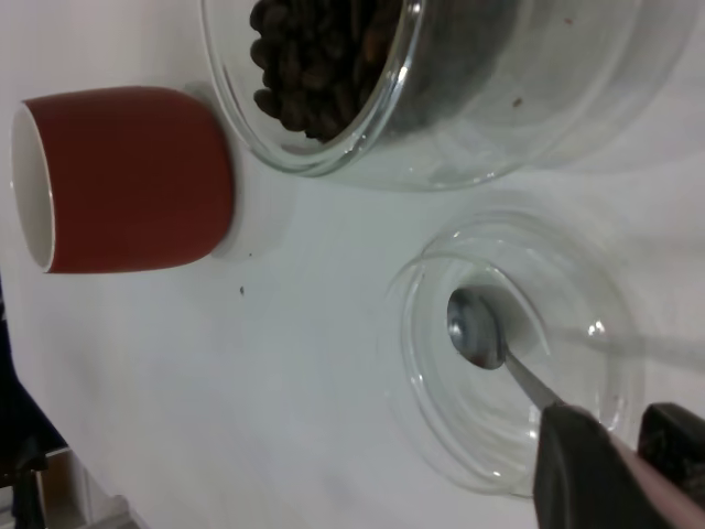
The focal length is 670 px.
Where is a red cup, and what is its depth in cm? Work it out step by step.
Pixel: (123, 176)
Opposite edges: (114, 88), (129, 270)
Span in the image = sqrt((129 - 114)^2 + (270 - 88)^2) = 183 px
Actual span: about 8.9 cm
Distance = focal length * actual span / span in the image = 670 * 8.9 / 183 = 32.6 cm
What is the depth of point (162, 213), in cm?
31.8
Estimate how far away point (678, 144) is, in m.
0.167
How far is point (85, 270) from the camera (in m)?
0.322
